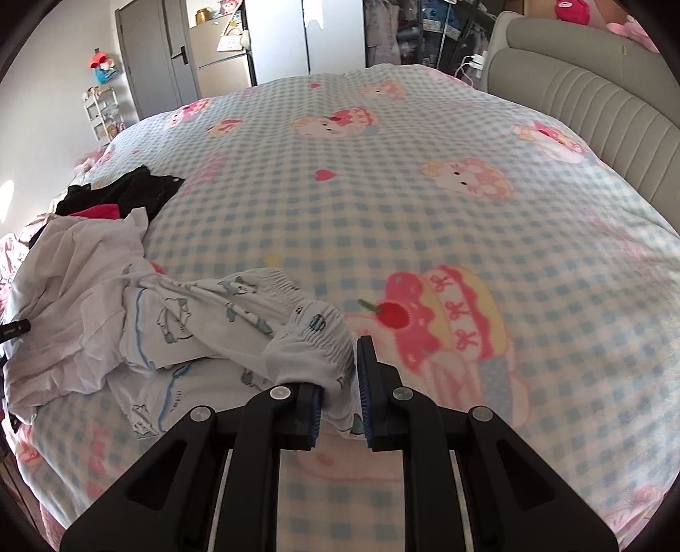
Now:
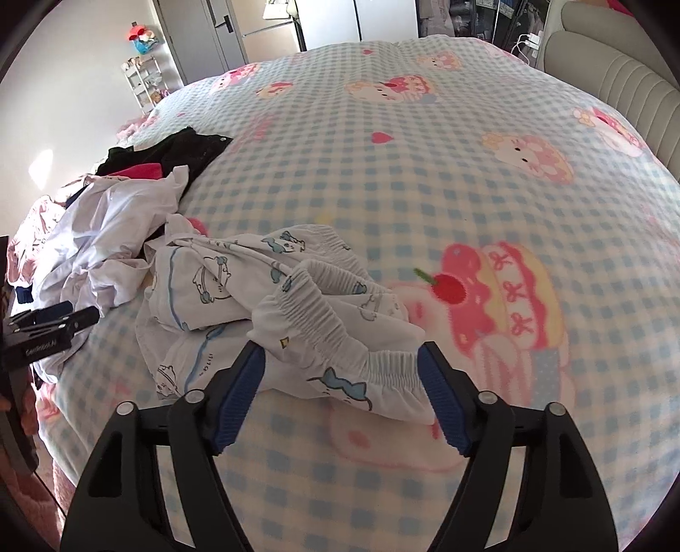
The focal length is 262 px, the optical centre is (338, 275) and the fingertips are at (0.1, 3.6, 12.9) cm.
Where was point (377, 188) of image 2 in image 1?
[321, 226]
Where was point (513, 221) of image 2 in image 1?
[452, 245]
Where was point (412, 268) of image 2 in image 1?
[357, 299]
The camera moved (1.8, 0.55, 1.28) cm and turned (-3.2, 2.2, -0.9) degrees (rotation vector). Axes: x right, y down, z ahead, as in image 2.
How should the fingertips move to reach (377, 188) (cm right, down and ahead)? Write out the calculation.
Same point in image 1: (321, 226)
Lens distortion: too large to triangulate
Depth ≈ 28.7 cm
Right of the camera ≈ 4.5 cm
Down from the camera ≈ -10.0 cm
Offset = (right, down, depth) − fingertips = (4.5, -10.0, 28.7) − (0.1, 3.6, 12.9) = (4.4, -13.6, 15.8) cm
If I closed now, would that point be between the fingertips? no
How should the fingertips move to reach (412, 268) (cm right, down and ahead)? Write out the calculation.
Same point in image 1: (357, 299)
Lens distortion: too large to triangulate
Depth ≈ 22.9 cm
Right of the camera ≈ 6.7 cm
Down from the camera ≈ -0.6 cm
Offset = (right, down, depth) − fingertips = (6.7, -0.6, 22.9) − (0.1, 3.6, 12.9) = (6.6, -4.2, 10.0) cm
If I closed now, would that point be between the fingertips? no
